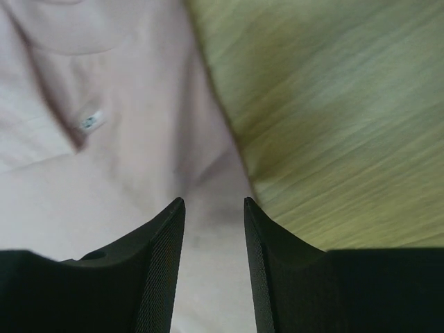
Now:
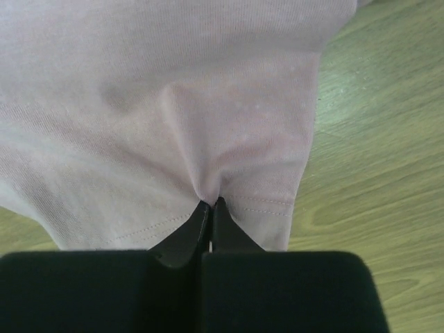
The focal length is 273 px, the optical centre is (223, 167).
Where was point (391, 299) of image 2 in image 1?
hidden
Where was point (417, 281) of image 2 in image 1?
hidden
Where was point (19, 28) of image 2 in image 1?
out of view
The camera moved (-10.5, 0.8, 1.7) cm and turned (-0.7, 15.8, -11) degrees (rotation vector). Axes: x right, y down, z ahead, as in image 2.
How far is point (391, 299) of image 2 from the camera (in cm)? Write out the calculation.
In image 1: hidden, so can't triangulate
Depth by eye: about 18.5 cm
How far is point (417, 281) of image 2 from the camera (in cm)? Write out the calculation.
In image 1: hidden, so can't triangulate
Depth by eye: about 17.6 cm
